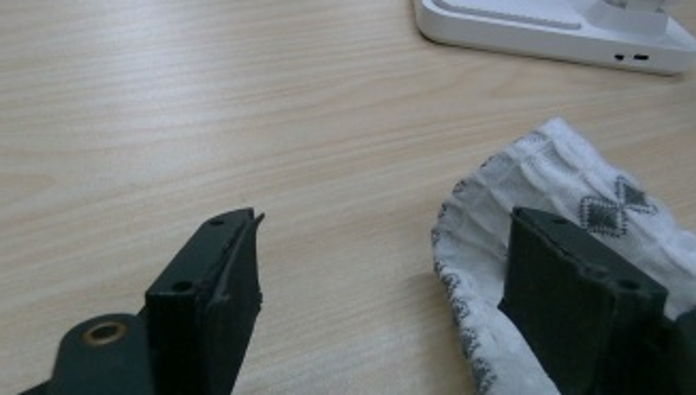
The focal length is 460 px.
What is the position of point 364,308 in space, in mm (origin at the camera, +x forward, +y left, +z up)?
(143, -5, -34)

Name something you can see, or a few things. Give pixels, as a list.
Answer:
- cloth [588,208]

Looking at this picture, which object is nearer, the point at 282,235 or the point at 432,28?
the point at 282,235

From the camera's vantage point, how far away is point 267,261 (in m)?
0.150

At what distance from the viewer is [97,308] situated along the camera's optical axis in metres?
0.132

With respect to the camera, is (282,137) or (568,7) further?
(568,7)

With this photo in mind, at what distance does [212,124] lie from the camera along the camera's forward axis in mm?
194

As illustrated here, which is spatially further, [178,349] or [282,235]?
[282,235]

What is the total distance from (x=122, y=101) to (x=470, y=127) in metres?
0.155

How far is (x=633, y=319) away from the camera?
6.6 cm

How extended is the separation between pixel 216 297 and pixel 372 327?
0.252 feet

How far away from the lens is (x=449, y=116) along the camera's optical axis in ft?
0.724

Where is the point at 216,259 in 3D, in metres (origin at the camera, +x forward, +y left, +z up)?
(0.076, 0.022, -0.010)

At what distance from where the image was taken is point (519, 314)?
92mm

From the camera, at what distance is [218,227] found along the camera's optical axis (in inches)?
3.51

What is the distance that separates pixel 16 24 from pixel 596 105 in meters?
0.299

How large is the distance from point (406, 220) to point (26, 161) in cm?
14.0

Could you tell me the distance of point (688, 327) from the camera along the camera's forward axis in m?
0.061
